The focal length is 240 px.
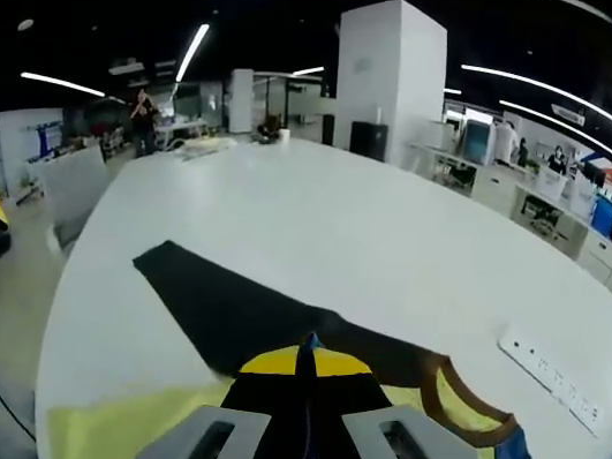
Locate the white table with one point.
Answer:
(380,228)

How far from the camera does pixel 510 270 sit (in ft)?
1.217

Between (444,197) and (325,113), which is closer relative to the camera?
(444,197)

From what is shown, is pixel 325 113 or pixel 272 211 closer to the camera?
pixel 272 211

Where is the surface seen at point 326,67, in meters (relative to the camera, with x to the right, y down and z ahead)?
(0.299, -2.396, 3.021)

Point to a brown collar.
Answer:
(467, 408)

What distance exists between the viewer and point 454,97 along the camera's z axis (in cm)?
509.6

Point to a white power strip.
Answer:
(553, 385)

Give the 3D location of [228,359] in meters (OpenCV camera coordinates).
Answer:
(-0.080, 0.132, 0.217)

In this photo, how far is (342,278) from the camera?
34.8cm

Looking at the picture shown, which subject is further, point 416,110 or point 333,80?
point 333,80

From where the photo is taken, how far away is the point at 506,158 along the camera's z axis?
108.69 inches

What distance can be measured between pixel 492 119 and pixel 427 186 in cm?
464.4

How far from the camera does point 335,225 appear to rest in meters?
0.495

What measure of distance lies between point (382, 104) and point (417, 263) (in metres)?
2.612

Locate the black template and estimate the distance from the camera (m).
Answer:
(232, 299), 0.296 m

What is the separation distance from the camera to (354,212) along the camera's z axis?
0.558 m

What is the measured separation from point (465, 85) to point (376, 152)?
16.875 feet

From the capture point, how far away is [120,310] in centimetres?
25.0

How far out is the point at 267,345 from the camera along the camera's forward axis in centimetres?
23.6

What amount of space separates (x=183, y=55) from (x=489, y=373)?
22.422 feet
